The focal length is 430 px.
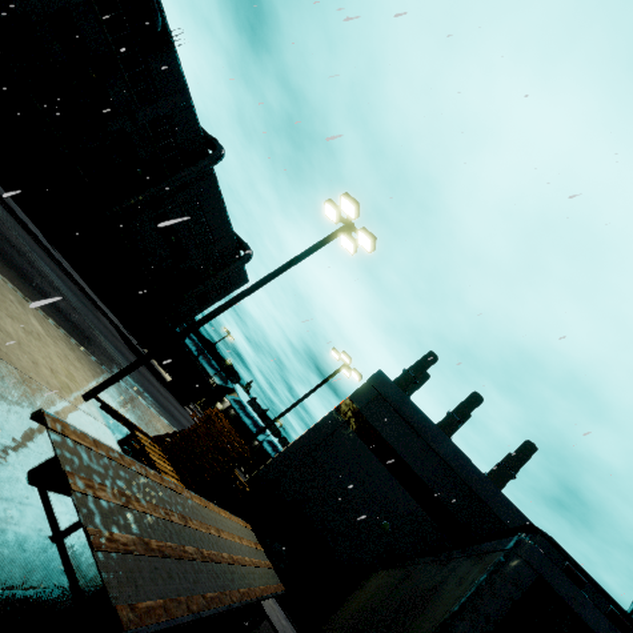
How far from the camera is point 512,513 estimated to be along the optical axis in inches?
766

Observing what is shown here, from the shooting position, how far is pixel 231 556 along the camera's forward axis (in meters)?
7.78

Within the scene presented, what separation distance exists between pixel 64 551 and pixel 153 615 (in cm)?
97

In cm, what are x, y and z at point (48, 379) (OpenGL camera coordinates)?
(-636, -152, -1042)

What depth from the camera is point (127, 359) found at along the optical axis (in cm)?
3108

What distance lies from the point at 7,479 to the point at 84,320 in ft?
69.4

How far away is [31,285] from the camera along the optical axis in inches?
703

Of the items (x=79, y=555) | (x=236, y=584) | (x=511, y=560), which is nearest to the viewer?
(x=511, y=560)

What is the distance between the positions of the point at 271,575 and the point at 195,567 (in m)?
6.50

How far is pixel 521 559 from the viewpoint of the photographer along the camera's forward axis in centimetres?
248

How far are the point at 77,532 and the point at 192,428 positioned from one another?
7700 millimetres

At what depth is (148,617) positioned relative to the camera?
11.6 feet

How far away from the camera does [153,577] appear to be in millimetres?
4132

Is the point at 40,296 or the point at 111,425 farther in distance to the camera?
the point at 40,296

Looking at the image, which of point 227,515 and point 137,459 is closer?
point 227,515

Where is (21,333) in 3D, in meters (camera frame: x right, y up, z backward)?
(-7.35, -0.46, -11.01)

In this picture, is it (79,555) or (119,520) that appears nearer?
(119,520)

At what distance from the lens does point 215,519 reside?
850 cm

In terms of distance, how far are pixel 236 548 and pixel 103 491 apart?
554cm

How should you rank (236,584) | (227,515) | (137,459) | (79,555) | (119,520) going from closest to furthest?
(119,520) → (79,555) → (236,584) → (227,515) → (137,459)

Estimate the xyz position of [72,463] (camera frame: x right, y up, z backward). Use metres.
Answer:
(-2.24, -1.36, -3.99)

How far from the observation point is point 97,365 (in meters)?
17.3

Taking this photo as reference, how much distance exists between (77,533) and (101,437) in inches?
195
